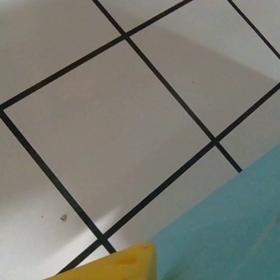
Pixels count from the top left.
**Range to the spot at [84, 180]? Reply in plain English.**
The spot at [84, 180] sits about 0.203 meters away.

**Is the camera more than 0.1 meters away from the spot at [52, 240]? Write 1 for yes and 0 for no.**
1

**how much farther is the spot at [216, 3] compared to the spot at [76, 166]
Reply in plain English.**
Depth difference is 0.062 meters.

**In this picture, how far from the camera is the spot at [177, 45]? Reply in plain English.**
Close to 0.246 meters.

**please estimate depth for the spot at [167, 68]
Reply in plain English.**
Roughly 0.238 meters.

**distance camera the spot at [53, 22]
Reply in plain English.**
0.231 meters or so.

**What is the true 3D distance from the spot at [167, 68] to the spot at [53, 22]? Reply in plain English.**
About 0.084 meters, straight-line.

